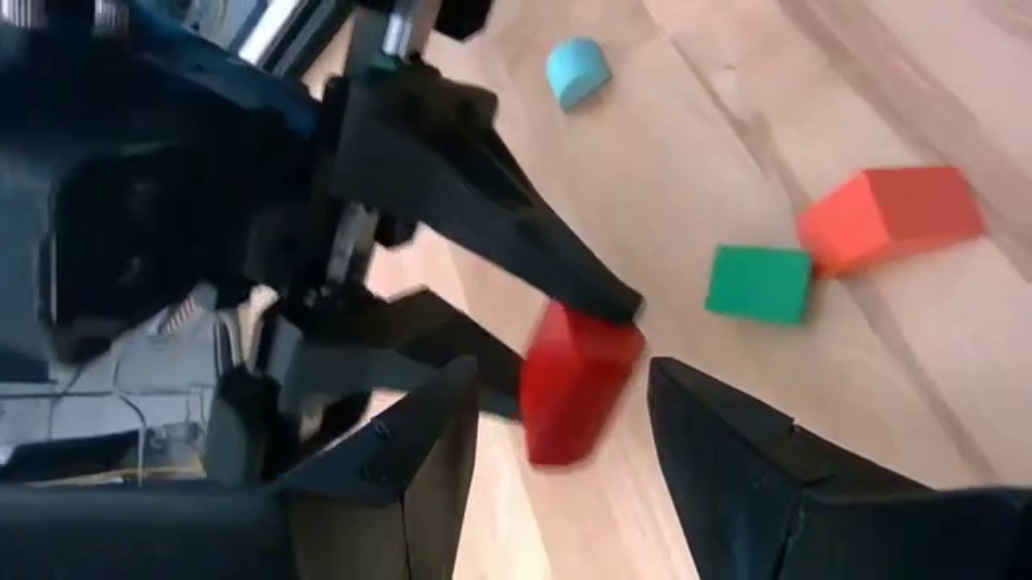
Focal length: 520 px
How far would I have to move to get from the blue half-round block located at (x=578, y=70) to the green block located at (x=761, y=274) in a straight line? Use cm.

16.4 cm

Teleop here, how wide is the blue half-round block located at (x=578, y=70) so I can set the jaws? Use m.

0.034 m

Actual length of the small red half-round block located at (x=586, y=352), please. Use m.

0.035 m

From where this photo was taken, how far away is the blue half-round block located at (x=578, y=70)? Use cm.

30.1 cm

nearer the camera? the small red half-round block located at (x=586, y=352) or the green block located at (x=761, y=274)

The small red half-round block

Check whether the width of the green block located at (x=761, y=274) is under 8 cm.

Yes

